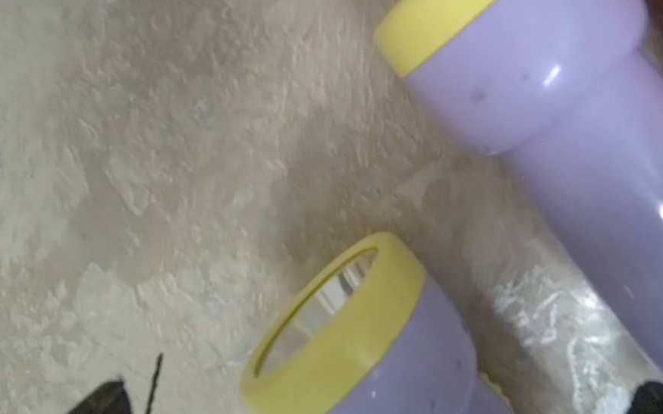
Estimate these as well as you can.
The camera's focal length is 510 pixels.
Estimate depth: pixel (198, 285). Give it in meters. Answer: 0.151 m
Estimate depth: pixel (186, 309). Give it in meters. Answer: 0.154 m
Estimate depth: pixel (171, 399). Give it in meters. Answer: 0.162 m
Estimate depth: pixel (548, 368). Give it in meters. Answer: 0.136 m
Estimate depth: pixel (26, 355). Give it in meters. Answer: 0.168 m
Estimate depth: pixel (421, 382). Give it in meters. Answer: 0.103 m
